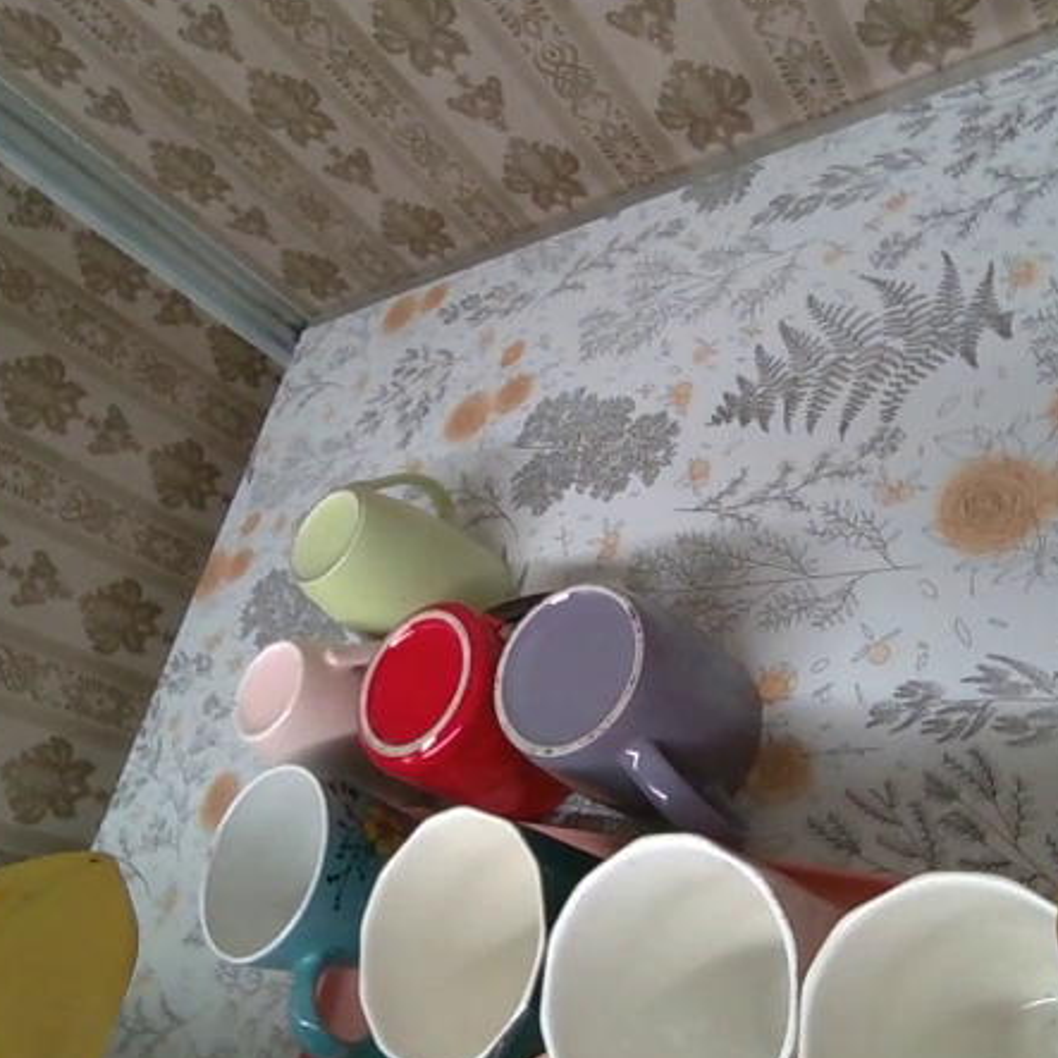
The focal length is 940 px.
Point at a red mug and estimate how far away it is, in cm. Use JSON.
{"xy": [431, 734], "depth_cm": 40.0}
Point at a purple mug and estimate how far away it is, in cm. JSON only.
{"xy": [612, 691], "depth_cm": 35.3}
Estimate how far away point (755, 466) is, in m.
0.47
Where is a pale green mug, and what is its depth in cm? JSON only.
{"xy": [373, 560], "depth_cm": 47.4}
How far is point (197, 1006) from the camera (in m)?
0.54
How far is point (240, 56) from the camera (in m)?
0.66
